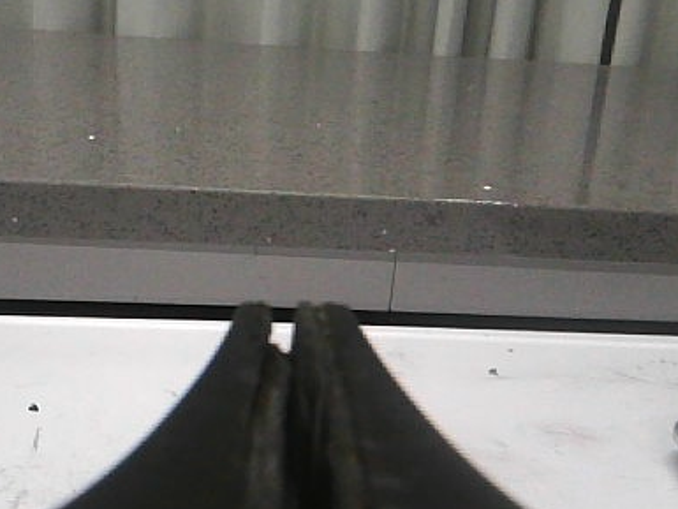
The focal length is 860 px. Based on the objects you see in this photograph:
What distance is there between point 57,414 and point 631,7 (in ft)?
3.279

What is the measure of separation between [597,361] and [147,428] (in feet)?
0.989

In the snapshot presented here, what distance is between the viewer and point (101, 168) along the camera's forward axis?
592 mm

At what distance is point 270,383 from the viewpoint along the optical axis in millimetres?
100

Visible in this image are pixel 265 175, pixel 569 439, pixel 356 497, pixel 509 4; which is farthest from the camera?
pixel 509 4

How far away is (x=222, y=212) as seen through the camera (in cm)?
57.4

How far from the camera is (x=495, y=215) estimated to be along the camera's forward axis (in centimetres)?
59.1

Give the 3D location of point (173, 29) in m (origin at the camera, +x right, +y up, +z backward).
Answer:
(-0.224, 0.304, -1.138)

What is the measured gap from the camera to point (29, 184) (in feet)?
1.817

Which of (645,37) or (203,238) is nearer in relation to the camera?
(203,238)

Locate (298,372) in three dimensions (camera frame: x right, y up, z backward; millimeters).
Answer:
(-5, -15, -109)

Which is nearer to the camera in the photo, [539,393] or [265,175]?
[539,393]

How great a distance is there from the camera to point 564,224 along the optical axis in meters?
0.598

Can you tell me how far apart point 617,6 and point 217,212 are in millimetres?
849

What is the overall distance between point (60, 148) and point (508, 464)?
1.236 feet

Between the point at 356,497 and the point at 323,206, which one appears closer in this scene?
the point at 356,497

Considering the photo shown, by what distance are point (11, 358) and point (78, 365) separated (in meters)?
0.042

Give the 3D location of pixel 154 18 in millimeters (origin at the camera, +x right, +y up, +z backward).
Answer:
(-246, 313, -1116)

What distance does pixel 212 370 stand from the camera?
10.1 centimetres

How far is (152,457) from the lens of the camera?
0.264ft

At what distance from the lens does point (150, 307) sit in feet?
1.986

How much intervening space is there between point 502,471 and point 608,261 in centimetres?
20.4

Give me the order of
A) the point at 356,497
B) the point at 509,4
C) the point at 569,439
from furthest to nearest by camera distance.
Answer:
the point at 509,4 → the point at 569,439 → the point at 356,497
